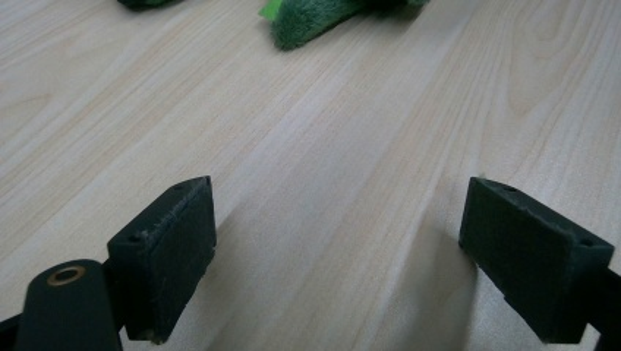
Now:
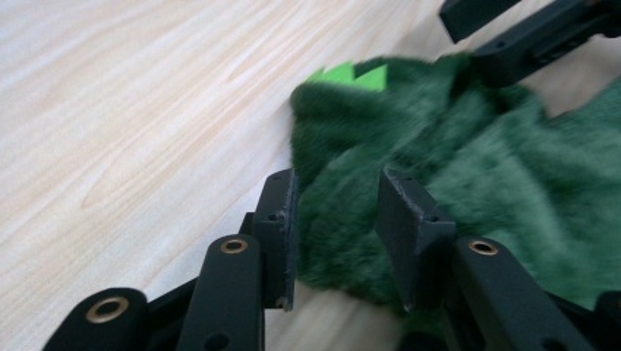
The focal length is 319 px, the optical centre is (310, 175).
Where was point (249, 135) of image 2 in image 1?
out of view
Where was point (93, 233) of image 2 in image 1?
out of view
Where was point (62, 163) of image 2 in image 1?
out of view
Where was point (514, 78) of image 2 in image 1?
moved
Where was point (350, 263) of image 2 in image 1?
out of view
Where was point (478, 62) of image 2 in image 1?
moved
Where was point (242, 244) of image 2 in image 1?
on the gripper
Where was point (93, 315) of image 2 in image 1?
on the gripper
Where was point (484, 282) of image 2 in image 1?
on the gripper
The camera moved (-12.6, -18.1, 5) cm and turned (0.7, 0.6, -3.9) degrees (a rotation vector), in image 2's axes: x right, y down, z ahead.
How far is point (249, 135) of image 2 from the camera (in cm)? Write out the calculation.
In image 1: out of view, so can't triangulate
Estimated depth ≈ 17.0 cm
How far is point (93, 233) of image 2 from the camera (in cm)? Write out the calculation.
In image 1: out of view, so can't triangulate
Estimated depth ≈ 14.1 cm
